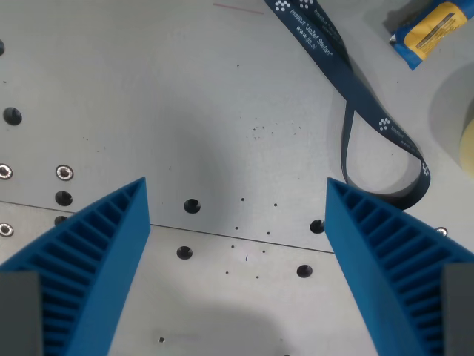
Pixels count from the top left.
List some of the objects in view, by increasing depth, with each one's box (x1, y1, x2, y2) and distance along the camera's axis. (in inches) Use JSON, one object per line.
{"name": "blue yellow snack wrapper", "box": [390, 0, 474, 70], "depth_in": 15.4}
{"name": "dark blue lanyard", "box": [265, 0, 430, 210], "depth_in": 15.8}

